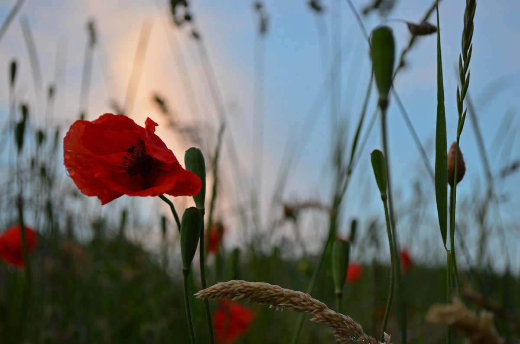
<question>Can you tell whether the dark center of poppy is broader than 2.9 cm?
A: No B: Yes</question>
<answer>A: No</answer>
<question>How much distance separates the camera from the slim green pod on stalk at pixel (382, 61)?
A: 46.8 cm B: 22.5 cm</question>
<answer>B: 22.5 cm</answer>
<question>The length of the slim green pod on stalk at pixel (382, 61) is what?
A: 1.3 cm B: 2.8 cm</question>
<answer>B: 2.8 cm</answer>
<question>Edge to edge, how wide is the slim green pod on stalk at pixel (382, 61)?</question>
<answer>0.7 cm</answer>
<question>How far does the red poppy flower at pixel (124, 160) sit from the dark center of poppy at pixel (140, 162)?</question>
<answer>0.6 cm</answer>
